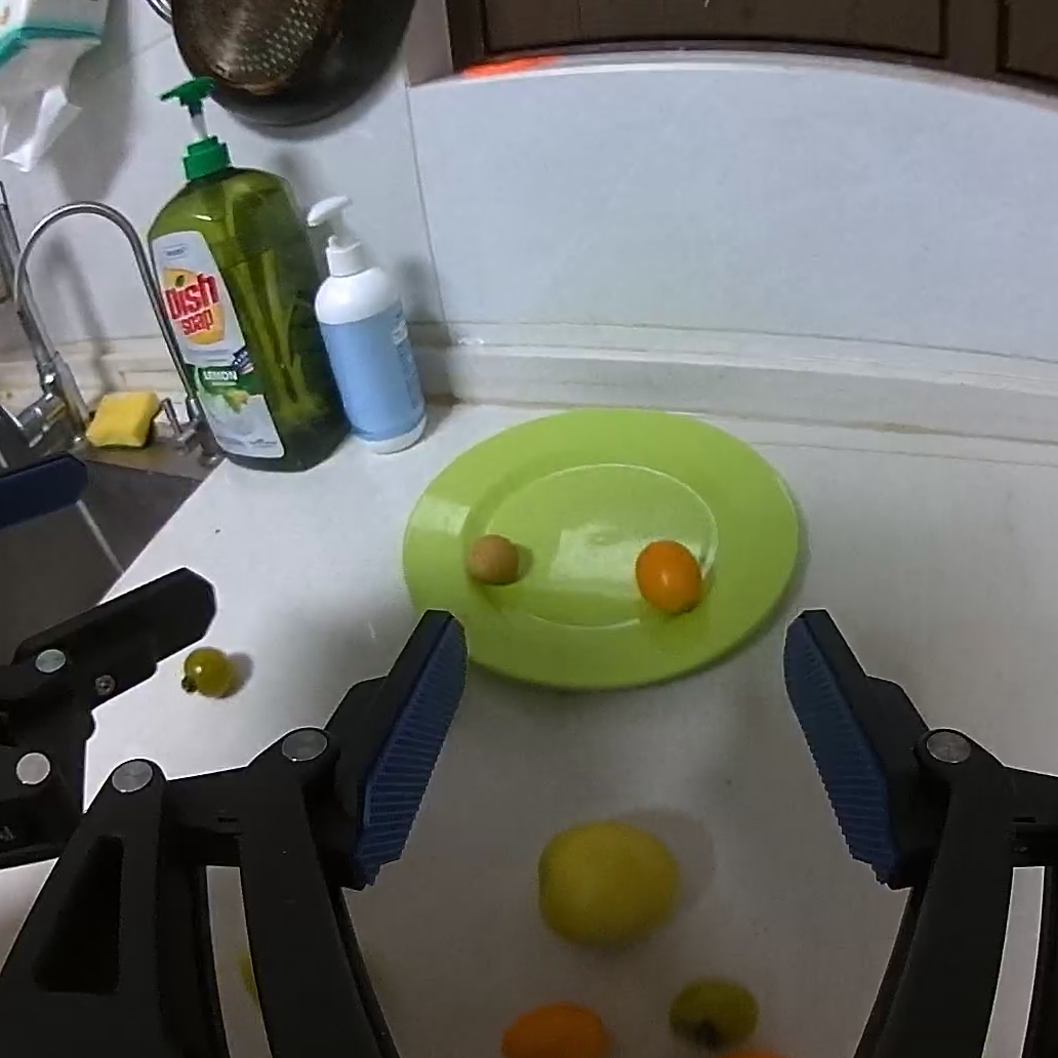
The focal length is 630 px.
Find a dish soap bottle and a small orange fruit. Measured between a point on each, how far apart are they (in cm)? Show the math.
Dish soap bottle: at (237, 274), depth: about 34.2 cm
Small orange fruit: at (669, 575), depth: about 30.0 cm
Difference in the image plane: about 32.2 cm
Depth difference = 34.2 - 30.0 = 4.2 cm
Total distance = sqrt(difference in the image plane^2 + depth difference^2) = sqrt(32.2^2 + 4.2^2) = 32.5 cm
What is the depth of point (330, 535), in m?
0.379
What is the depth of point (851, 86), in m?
0.322
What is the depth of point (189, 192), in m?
0.322
